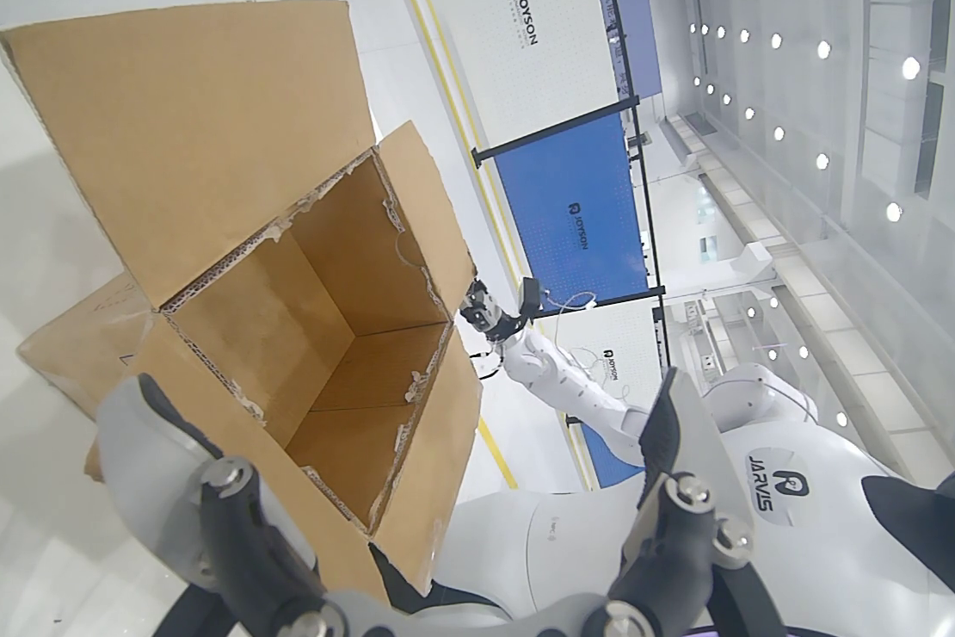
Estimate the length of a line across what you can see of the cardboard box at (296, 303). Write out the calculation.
Real size ≈ 41.6 cm
Opposite edges: (179, 8), (405, 576)
Size in pixels = √((405 - 179)² + (576 - 8)²) = 611 px
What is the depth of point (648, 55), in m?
4.293
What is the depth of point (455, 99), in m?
2.821
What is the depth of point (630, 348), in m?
3.665
